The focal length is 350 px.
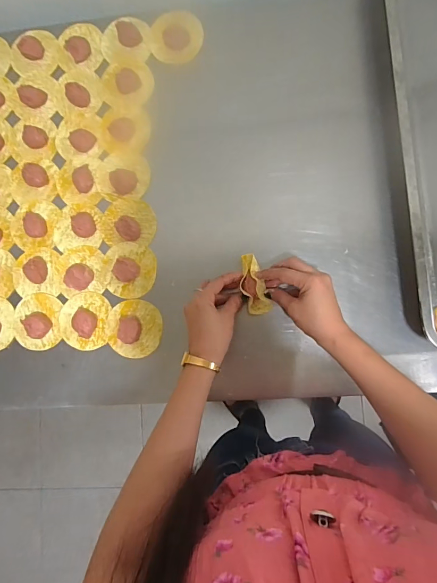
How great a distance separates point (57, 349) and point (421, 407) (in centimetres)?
46.8

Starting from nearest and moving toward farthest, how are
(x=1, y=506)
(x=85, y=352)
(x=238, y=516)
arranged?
(x=238, y=516), (x=85, y=352), (x=1, y=506)

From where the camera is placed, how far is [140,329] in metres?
0.504

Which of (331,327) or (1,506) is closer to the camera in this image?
(331,327)

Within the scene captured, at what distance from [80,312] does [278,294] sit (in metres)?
0.285

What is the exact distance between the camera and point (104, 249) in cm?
52.1

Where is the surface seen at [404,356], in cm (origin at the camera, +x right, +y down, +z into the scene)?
(24.7, 8.7, 47.3)

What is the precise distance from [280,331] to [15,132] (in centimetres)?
51.2

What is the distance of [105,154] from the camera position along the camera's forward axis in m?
0.537

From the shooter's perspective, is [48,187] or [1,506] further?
[1,506]

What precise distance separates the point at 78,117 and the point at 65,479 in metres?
1.193

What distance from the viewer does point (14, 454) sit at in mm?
1270

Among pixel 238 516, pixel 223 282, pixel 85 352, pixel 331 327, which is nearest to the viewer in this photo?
pixel 238 516

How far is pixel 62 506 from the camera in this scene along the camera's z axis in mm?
1213

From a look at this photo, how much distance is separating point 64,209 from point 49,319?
16.8 cm

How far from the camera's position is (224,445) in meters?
0.595

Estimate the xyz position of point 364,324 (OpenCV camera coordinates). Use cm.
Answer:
(20.1, 4.6, 48.8)

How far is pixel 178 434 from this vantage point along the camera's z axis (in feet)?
1.208

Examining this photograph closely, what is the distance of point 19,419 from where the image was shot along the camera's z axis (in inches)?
49.14

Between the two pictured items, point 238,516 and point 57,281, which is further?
point 57,281

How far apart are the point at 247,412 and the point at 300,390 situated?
744 mm

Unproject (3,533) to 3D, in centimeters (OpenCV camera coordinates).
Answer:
(-79.8, 89.9, 125.6)

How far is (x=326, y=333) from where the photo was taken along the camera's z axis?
16.18 inches
